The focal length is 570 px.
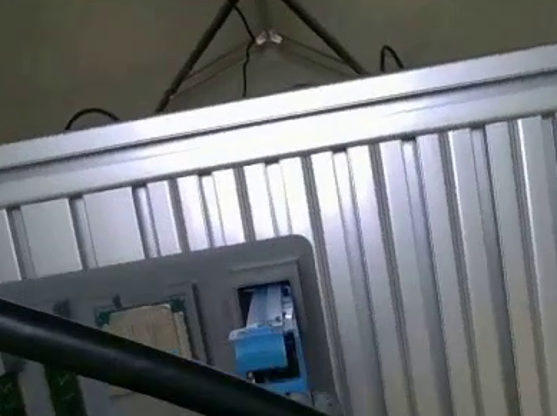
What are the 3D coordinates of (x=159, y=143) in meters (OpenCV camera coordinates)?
(-0.071, -0.038, 0.339)

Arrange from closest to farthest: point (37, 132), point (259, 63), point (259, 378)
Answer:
point (259, 378), point (259, 63), point (37, 132)

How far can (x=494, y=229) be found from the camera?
33.5 cm

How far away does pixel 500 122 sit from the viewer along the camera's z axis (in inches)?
13.10

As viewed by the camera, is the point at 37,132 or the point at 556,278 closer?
the point at 556,278

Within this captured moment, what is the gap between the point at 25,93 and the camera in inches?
46.45

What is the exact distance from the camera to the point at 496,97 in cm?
33.3

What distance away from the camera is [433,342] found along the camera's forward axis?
33.5cm

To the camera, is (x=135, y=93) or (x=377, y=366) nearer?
(x=377, y=366)

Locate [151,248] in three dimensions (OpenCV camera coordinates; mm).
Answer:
(-77, 24, 338)

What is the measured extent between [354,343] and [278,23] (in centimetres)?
88.5

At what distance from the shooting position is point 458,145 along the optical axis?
0.333 metres

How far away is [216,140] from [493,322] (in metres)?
0.197

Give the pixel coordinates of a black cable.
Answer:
(96, 349)

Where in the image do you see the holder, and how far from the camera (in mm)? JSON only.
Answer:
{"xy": [285, 266], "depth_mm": 307}

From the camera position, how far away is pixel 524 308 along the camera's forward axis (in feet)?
1.092

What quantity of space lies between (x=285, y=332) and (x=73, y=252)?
191mm

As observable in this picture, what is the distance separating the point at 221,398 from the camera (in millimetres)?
79
